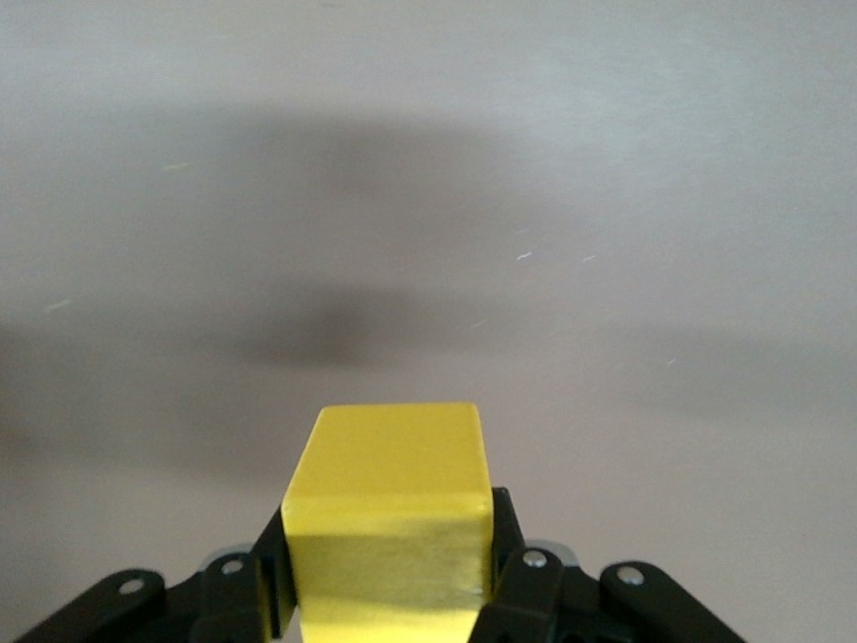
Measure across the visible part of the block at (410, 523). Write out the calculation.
True size ≈ 4.9 cm
Edge pixels: (284, 523), (492, 523)
Size in pixels = 492 − 284 = 208 px
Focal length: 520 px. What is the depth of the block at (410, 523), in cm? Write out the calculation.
Depth = focal length × true size / size in pixels = 520 × 4.9 / 208 = 12.2 cm
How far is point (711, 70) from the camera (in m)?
0.265
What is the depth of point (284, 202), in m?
0.312
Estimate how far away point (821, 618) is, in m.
0.374
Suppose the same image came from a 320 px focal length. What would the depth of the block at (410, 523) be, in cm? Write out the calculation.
Depth = focal length × true size / size in pixels = 320 × 4.9 / 208 = 7.5 cm
